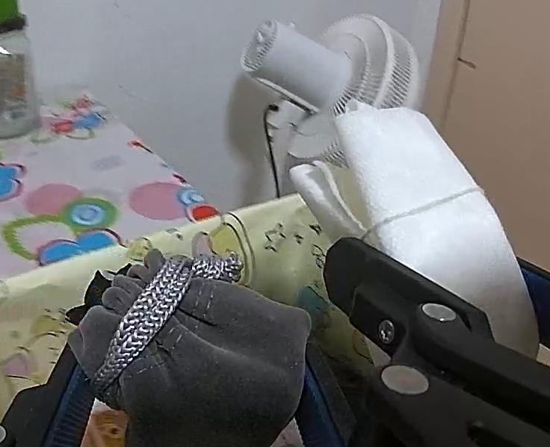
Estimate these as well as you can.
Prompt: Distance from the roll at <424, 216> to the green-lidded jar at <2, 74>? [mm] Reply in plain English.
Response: A straight line from the green-lidded jar at <2, 74> to the roll at <424, 216> would be 486 mm long.

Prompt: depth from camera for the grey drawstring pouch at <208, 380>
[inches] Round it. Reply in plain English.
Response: In camera coordinates, the grey drawstring pouch at <208, 380> has a depth of 4 in.

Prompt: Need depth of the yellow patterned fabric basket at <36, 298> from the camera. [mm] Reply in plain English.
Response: Looking through the camera, the yellow patterned fabric basket at <36, 298> is about 168 mm away.

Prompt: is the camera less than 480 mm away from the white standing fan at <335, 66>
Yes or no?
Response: no

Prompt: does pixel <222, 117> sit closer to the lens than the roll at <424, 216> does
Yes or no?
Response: no

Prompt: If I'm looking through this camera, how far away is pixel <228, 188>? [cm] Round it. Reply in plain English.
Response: Pixel <228, 188> is at a depth of 95 cm.

